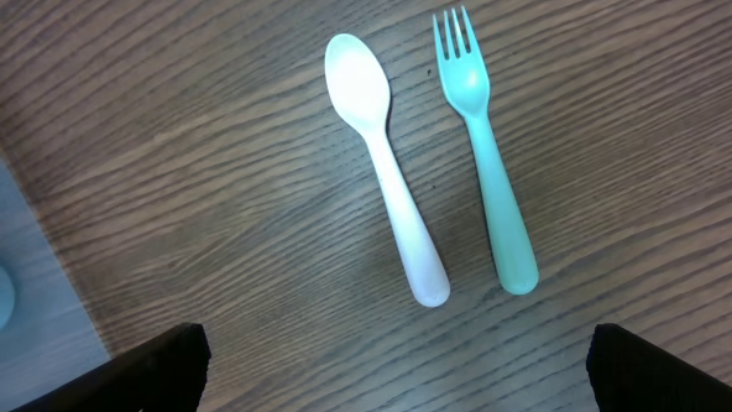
**Question:** How far apart sideways are the gripper tips and the white spoon at pixel (x=359, y=85), and in what direction (inches)? Use a full sentence.
**Answer:** Seen from the wrist camera, the white spoon at pixel (x=359, y=85) is offset from the fingertips by 0.7 inches left.

**Question:** what is distance of the teal fork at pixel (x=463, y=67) to the camera
Answer in inches. Use a full sentence.
**Answer:** The z-distance from the camera to the teal fork is 8.5 inches.

**Question:** Before grasping, in my camera's picture, do I need to go up or down to point straight at the teal fork? Use a full sentence.
**Answer:** In my own camera frame, to point at the teal fork I have to go up.

**Question:** Would you say the teal fork is left or right of the gripper? Use a full sentence.
**Answer:** With the gripper as reference, the teal fork sits to the right.

**Question:** Looking at this photo, what's the depth of the white spoon at pixel (x=359, y=85) (inches)? Use a full sentence.
**Answer:** In camera coordinates, the white spoon at pixel (x=359, y=85) has a depth of 8.6 inches.

